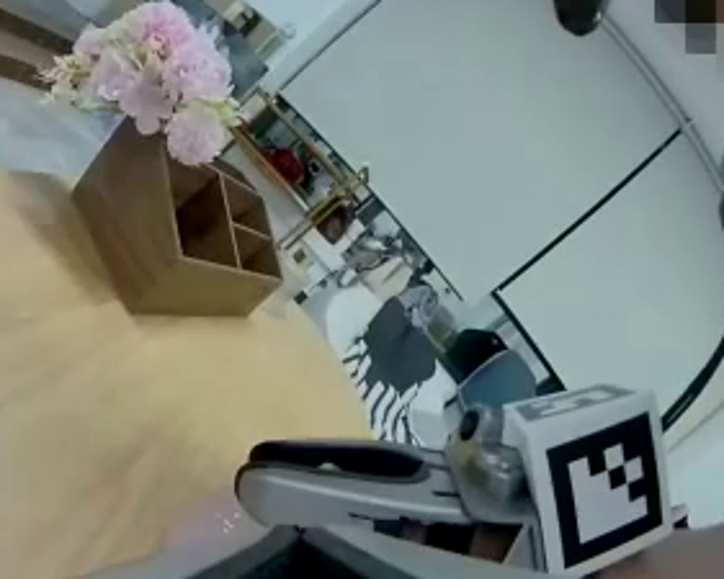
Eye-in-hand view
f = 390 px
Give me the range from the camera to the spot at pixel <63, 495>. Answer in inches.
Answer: Maybe 5.9 inches.
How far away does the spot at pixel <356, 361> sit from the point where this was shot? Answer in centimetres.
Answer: Looks like 166.2 centimetres.
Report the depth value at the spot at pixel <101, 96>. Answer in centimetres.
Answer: It's 25.2 centimetres away.
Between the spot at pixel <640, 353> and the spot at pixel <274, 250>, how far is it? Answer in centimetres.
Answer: It's about 274.2 centimetres.
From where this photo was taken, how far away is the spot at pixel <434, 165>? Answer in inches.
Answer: Approximately 89.7 inches.
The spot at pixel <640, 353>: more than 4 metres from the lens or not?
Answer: no
